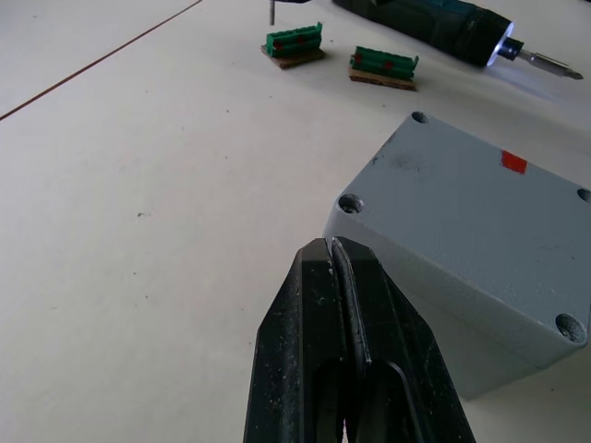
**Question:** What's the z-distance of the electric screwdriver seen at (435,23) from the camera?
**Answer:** About 11.9 inches

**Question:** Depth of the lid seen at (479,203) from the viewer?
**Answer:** About 4.8 inches

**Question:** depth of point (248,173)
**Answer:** About 7.5 inches

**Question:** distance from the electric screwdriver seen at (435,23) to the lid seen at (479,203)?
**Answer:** About 9.7 inches

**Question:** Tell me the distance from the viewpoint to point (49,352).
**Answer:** About 4.8 inches

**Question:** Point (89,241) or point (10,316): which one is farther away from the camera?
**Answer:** Point (89,241)

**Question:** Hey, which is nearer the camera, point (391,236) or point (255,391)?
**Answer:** Point (255,391)

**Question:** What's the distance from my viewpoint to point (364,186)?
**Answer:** About 4.6 inches

